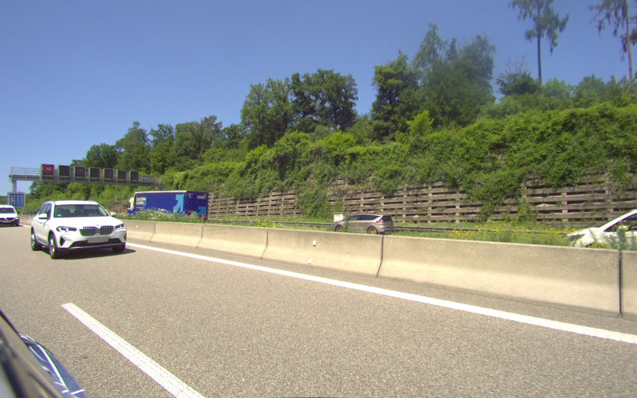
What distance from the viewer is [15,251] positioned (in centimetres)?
1119

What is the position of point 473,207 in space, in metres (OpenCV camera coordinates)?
(13.00, 0.74, 26.98)

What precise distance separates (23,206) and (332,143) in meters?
42.4

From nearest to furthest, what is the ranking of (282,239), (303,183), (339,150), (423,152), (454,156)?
(282,239), (454,156), (423,152), (339,150), (303,183)

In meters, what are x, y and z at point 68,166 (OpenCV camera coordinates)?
(-36.14, -4.53, 48.83)

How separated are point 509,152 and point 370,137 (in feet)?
141

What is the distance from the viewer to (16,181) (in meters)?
44.7

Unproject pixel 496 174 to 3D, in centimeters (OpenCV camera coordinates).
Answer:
(1446, -180, 2622)

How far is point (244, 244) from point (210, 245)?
1607mm

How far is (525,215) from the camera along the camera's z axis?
24.3 meters

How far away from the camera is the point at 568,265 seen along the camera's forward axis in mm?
4616

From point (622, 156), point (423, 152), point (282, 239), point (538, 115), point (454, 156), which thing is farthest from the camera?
point (423, 152)

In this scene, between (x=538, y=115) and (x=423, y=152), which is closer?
(x=538, y=115)

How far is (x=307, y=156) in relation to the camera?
40957mm

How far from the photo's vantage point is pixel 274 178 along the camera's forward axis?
1720 inches

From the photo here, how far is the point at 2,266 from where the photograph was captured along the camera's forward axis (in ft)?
26.6

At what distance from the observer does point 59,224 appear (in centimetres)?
1038

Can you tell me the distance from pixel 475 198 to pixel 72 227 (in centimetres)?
2641

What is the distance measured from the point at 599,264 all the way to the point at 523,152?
24.6m

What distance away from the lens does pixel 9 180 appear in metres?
44.6

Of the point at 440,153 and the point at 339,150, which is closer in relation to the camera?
the point at 440,153

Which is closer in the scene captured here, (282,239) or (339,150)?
(282,239)

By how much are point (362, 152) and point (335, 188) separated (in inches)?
191
